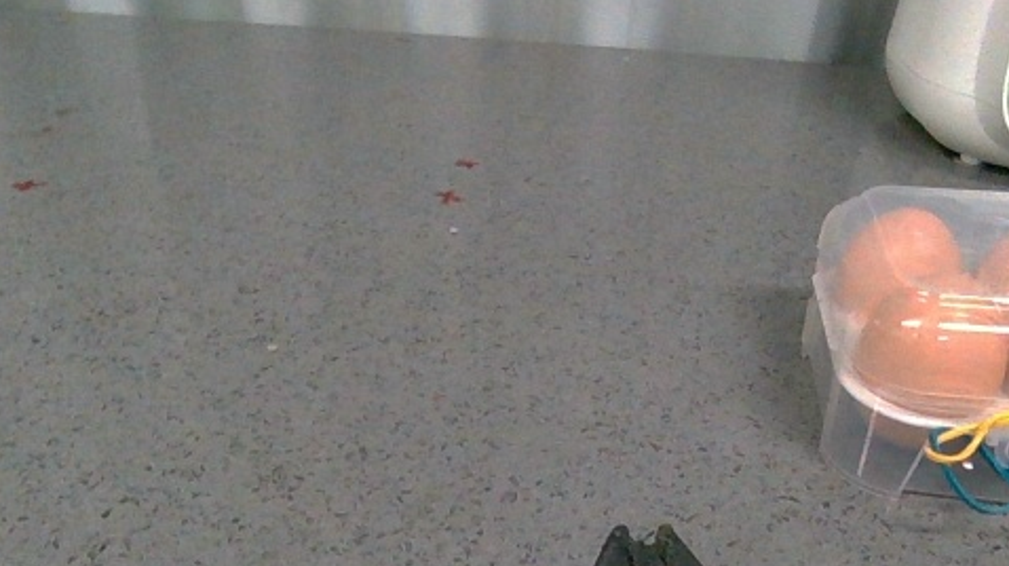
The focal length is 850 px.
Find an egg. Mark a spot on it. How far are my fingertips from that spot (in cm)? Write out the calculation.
Where the fingertips would meet: pixel (627, 557), depth ≈ 10.2 cm
Egg: pixel (908, 246), depth ≈ 27.5 cm
Forward = object depth − fingertip depth = 27.5 − 10.2 = 17.3 cm
Right of the fingertips ≈ 10.7 cm
Down from the fingertips ≈ -6.5 cm
Straight-line distance = √(forward² + right² + down²) = √(17.3² + 10.7² + (-6.5)²) = 21.4 cm
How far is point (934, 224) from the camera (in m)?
0.280
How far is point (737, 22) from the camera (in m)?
0.705
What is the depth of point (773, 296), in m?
0.364
